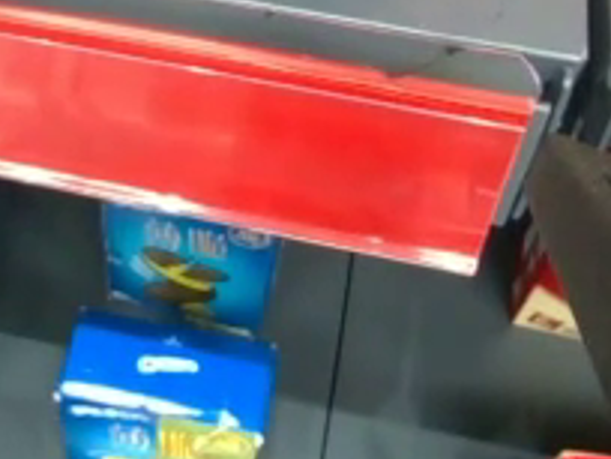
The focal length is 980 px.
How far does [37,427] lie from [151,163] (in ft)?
1.323

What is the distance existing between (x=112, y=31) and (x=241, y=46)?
2.6 cm

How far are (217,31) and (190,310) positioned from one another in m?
0.404

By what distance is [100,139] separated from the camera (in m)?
0.209

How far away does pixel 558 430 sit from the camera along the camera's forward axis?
2.018 feet

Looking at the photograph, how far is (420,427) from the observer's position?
1.982ft

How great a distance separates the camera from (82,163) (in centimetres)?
21.3

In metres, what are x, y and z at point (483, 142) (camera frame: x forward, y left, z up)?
(0.202, -0.033, 0.017)

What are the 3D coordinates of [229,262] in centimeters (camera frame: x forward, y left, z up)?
(55.1, 4.5, -1.8)

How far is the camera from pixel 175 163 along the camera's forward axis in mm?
211

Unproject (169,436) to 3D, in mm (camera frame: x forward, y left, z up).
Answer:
(480, 68, -101)

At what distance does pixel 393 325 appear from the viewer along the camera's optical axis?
2.081 feet

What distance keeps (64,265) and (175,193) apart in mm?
429

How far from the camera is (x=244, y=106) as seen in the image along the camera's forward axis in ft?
0.659

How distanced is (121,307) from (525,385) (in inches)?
9.66

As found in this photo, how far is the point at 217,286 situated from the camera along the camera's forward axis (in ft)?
1.865

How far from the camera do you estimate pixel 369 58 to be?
0.200 m
